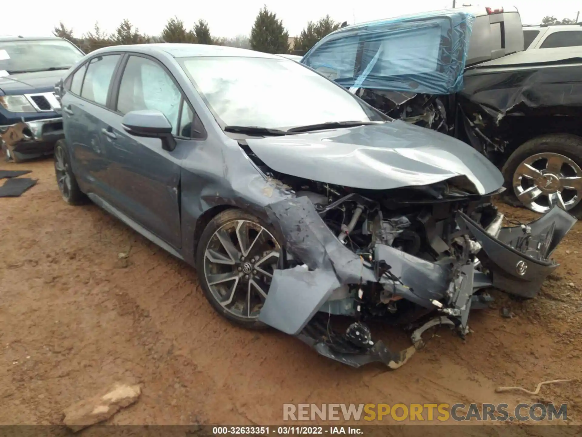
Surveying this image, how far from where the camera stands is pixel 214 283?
2.69 metres

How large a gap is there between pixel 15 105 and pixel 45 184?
5.51ft

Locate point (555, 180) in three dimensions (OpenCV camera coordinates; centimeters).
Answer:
(265, -38, 419)

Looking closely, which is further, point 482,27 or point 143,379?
point 482,27

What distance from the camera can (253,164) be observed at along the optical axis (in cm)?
245

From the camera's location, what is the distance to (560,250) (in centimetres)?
369

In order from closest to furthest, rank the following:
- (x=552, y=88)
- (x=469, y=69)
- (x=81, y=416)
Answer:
(x=81, y=416)
(x=552, y=88)
(x=469, y=69)

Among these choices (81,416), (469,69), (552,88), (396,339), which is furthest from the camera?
(469,69)

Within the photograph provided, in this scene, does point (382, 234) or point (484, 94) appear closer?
point (382, 234)

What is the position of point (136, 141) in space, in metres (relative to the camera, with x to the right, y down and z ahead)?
(-1.13, -0.56, 3.07)

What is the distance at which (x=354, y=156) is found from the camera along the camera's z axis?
2369mm

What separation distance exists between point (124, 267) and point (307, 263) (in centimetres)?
206

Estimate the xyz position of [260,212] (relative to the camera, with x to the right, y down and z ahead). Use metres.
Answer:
(-0.17, -0.03, 2.35)

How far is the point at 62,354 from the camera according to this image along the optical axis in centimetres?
254

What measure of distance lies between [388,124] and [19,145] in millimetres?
5853

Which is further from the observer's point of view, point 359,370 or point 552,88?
point 552,88

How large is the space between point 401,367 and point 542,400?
71 centimetres

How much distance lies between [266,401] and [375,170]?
4.44 ft

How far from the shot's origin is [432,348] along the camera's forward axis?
2525 millimetres

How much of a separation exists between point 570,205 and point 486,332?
90.4 inches

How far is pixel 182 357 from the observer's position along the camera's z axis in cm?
251

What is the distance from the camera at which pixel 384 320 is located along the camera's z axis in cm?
244

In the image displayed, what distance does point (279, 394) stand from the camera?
7.34 feet
